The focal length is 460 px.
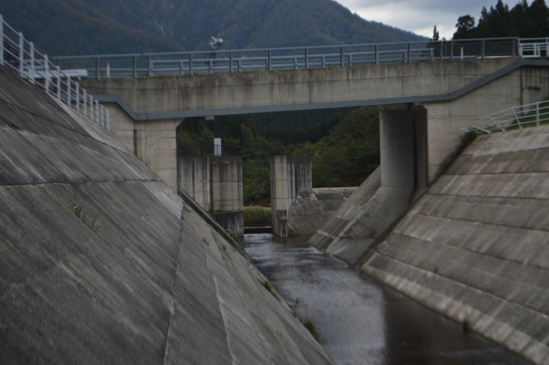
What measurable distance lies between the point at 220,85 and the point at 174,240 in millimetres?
13762

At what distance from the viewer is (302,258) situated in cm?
2278

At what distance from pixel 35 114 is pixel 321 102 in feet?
45.7

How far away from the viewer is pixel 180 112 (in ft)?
61.9

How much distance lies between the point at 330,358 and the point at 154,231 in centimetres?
396

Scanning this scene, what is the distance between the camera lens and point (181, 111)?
18.9 meters

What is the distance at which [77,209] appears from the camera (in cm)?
406

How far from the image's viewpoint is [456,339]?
10.2 metres

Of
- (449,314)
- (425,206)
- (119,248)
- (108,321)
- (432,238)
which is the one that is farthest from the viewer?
(425,206)

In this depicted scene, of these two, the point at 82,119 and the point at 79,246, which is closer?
the point at 79,246

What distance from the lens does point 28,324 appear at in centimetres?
211

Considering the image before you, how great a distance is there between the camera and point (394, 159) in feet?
74.8

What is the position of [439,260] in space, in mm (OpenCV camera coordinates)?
(4924, 2324, 13836)

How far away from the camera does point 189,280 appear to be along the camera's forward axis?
455 cm

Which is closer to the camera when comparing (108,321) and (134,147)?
(108,321)

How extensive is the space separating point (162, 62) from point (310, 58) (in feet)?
20.5

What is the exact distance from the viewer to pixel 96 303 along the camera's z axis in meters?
2.73

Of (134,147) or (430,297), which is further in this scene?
(134,147)

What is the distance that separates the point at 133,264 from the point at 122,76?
1676 cm

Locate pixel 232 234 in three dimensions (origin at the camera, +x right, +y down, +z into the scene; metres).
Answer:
(-2.88, 3.58, 31.61)

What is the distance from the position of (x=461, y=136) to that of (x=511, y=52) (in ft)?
15.0

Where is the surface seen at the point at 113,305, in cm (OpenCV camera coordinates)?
(-99, 76, 285)

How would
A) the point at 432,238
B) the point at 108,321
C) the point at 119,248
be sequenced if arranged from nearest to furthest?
the point at 108,321, the point at 119,248, the point at 432,238
